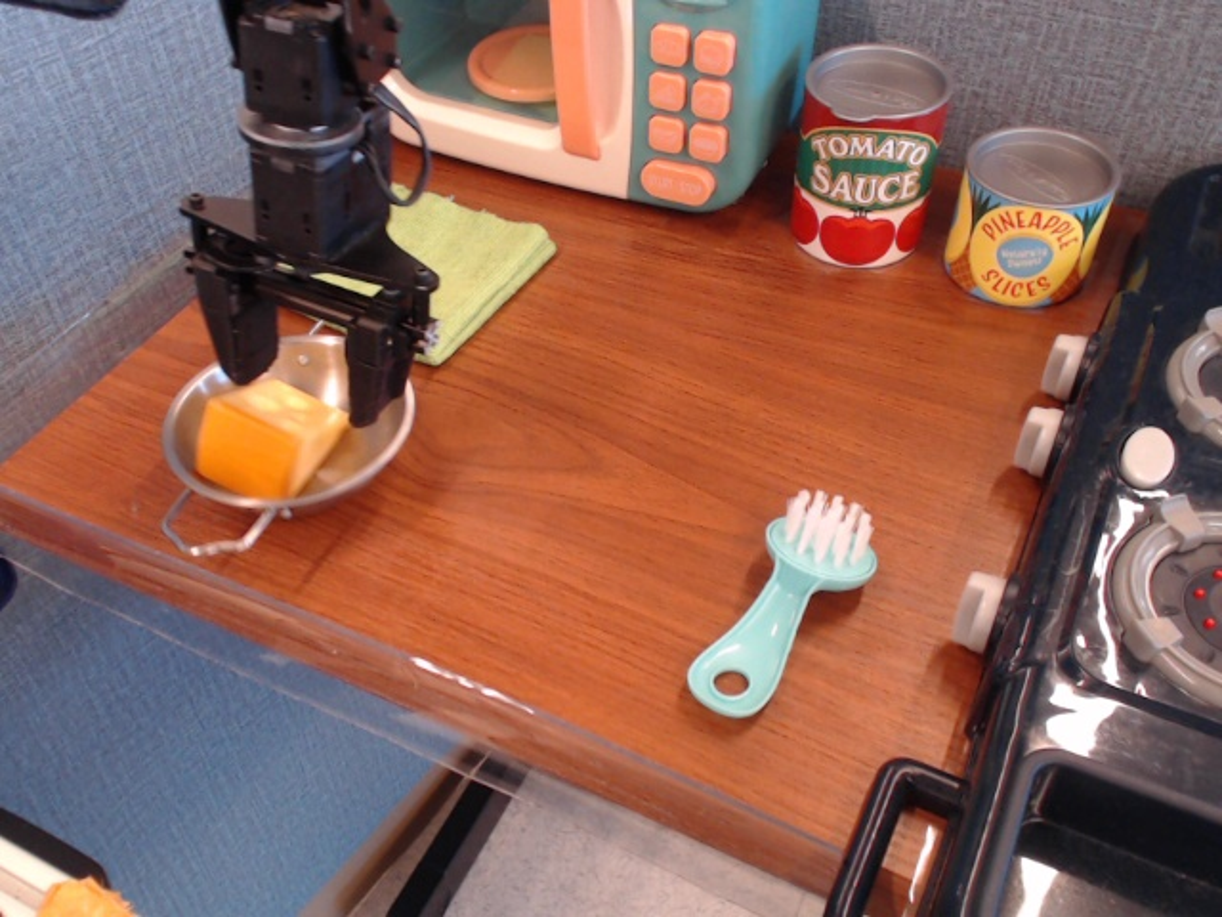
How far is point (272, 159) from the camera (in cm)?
38.0
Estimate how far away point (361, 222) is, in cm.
41.2
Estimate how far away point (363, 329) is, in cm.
40.2
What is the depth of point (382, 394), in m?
0.42
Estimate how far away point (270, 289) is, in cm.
42.2
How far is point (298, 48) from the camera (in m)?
0.35
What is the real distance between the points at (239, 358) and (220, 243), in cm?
4.5
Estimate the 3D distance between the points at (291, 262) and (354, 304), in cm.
2.6
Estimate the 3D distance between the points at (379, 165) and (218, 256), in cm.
6.8
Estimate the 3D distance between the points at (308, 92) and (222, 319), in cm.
10.2
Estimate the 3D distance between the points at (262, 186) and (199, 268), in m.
0.05
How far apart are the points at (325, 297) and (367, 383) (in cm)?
3.4
